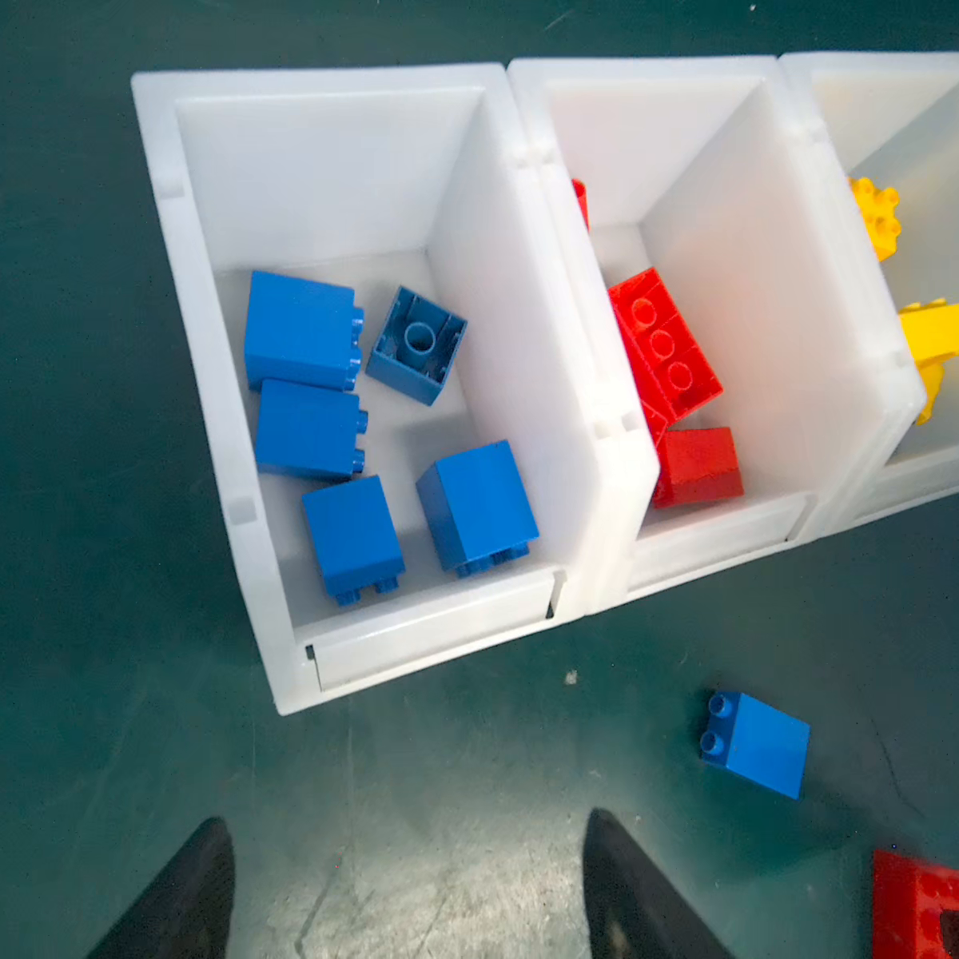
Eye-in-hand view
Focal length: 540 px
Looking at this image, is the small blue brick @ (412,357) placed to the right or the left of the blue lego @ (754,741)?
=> left
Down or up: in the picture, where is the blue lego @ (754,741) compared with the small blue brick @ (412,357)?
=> down
